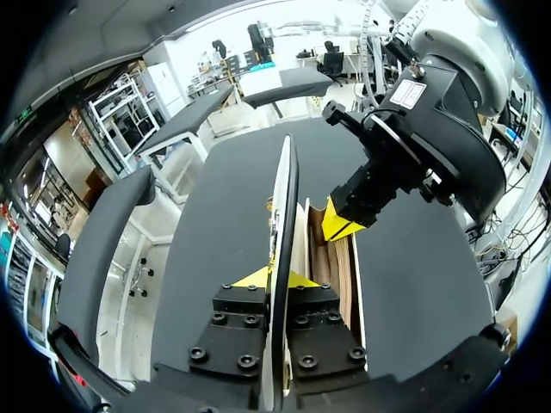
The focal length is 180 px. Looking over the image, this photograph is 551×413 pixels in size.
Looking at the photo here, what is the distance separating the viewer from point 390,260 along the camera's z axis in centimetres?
26.4

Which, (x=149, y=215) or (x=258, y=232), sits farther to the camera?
(x=149, y=215)

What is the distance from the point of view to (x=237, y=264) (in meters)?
0.343

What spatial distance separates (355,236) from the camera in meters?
0.315

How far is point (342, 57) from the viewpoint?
2.787 meters

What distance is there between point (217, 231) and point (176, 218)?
100.5cm

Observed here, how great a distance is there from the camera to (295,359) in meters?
0.047

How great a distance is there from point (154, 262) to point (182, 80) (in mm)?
4881

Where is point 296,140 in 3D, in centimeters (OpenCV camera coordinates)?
(7.2, -21.7, 58.9)

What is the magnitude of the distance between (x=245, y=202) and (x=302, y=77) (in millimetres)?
1461

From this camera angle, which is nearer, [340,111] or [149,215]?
[340,111]

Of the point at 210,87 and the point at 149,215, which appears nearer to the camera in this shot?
the point at 149,215

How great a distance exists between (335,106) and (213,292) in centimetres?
35.4

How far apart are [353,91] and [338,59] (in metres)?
0.829

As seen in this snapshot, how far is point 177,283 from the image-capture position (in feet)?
1.120

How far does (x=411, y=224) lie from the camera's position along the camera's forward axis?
29.1 centimetres

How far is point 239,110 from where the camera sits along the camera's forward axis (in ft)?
12.640

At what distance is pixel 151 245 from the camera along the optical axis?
1.568 metres

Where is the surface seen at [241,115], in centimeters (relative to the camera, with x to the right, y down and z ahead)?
(-72.4, -190.9, 354.3)

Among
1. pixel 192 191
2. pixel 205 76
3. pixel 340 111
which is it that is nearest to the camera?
pixel 340 111

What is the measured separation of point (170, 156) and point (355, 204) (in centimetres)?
391.5

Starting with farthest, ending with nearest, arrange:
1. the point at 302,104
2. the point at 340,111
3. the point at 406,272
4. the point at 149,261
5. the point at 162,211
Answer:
1. the point at 302,104
2. the point at 162,211
3. the point at 149,261
4. the point at 406,272
5. the point at 340,111

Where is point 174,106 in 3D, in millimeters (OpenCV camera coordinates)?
(-2586, -2523, 3654)
